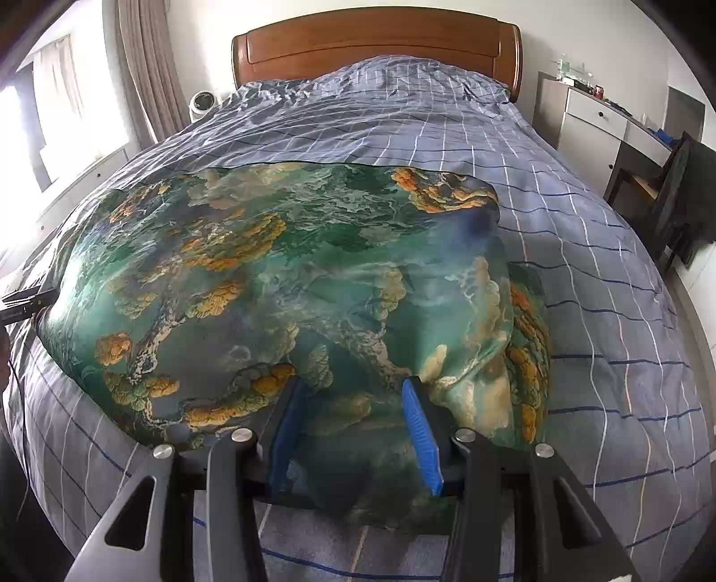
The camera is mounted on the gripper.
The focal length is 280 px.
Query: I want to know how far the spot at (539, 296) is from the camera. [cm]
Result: About 18.0 centimeters.
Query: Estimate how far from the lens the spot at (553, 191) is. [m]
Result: About 0.314 meters.
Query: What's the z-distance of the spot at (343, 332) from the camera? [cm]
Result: About 13.9 centimeters.
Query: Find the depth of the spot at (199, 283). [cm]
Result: About 16.6 centimeters.
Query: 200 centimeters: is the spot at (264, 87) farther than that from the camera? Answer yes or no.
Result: No.
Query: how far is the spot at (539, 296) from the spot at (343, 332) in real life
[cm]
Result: About 15.8 centimeters.
